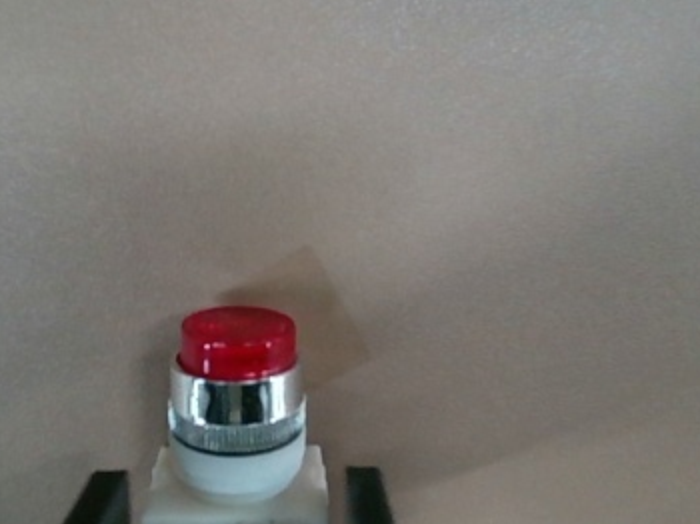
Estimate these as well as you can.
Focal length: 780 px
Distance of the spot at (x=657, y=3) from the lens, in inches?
Maybe 6.3 inches.

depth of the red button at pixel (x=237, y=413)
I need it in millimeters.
It's roughly 148 millimeters from the lens.

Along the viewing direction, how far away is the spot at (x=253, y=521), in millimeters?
Depth: 153 millimeters.

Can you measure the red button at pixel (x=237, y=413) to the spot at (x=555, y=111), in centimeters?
Straight line: 8.9 centimeters.

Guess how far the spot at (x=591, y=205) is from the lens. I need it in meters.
About 0.170 meters.

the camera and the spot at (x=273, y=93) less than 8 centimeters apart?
No

